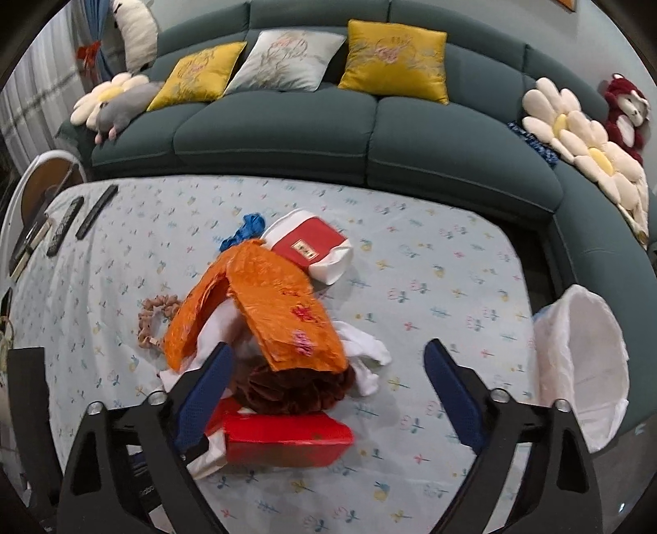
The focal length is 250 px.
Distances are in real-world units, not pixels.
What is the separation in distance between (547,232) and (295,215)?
2.941ft

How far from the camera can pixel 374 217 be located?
348 mm

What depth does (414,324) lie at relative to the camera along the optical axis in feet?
0.856

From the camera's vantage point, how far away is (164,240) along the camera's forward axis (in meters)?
0.323

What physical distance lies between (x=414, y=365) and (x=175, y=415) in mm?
224

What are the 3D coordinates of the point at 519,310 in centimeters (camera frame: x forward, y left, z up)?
(26.7, -25.0, -4.5)

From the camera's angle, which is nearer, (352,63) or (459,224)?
(459,224)

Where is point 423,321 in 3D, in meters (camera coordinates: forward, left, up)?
(0.263, -0.102, -0.049)

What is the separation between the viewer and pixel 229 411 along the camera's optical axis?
177 mm

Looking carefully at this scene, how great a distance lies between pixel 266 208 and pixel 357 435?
0.315 metres

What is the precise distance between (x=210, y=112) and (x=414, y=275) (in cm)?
94.1

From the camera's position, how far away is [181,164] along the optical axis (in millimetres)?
788

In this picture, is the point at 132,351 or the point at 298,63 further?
the point at 298,63

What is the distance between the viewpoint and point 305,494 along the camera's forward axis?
0.165m

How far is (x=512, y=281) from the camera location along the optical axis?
0.291 meters

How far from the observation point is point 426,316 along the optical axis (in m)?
0.266

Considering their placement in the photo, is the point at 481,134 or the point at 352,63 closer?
the point at 481,134

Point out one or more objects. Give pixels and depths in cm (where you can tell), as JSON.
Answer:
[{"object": "floral tablecloth", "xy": [431, 267], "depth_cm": 30.2}, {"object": "red box", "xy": [288, 440], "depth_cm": 15.1}, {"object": "orange plastic bag", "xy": [267, 304], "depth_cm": 16.8}, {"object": "white-lined trash bin", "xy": [583, 353]}, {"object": "dark red scrunchie", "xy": [296, 390], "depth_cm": 18.5}, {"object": "green sofa", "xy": [370, 136], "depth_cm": 65.4}]
